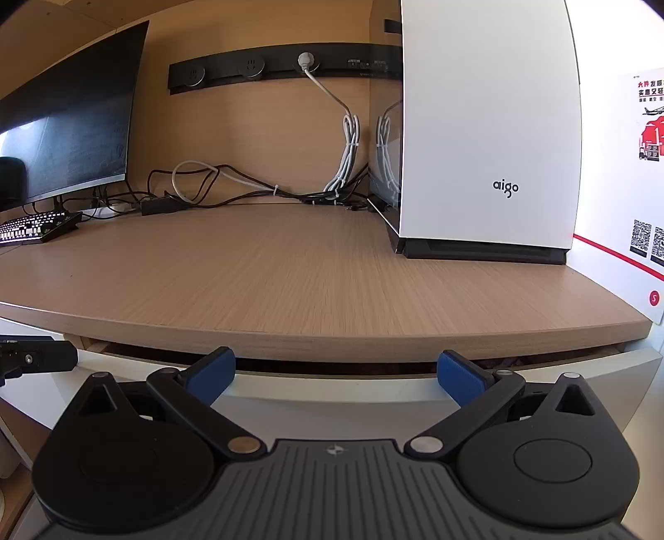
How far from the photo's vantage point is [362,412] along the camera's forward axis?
131 millimetres

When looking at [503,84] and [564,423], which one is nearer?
[564,423]

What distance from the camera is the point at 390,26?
0.696ft

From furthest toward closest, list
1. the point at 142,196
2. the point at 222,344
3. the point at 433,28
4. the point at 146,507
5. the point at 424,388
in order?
the point at 142,196, the point at 433,28, the point at 222,344, the point at 424,388, the point at 146,507

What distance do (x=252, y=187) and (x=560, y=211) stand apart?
61.0 centimetres

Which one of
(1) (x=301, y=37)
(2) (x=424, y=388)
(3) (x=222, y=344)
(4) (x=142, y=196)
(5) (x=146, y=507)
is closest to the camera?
(5) (x=146, y=507)

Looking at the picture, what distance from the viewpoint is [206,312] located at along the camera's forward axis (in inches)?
7.04

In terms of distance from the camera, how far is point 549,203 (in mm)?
262

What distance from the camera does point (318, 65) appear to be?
56.1cm

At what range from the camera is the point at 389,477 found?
0.048 m

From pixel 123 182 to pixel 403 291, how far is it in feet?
2.643

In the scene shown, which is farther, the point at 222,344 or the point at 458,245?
the point at 458,245

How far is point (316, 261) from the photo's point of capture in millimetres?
277

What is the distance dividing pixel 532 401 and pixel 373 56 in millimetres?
652

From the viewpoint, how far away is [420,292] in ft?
0.695

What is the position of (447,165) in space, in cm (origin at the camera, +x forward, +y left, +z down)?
(25.6, -10.1, -10.6)

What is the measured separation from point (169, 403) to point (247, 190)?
673 mm

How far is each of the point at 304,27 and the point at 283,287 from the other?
26.72 inches

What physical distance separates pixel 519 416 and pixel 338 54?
0.727 metres

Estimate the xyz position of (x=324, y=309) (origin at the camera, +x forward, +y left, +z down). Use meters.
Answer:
(0.187, 0.007, 0.016)

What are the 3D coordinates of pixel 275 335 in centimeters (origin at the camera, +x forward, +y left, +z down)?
(15.9, 3.1, 2.7)

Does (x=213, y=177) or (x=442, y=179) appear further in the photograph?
(x=213, y=177)

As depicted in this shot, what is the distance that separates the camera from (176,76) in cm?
56.8
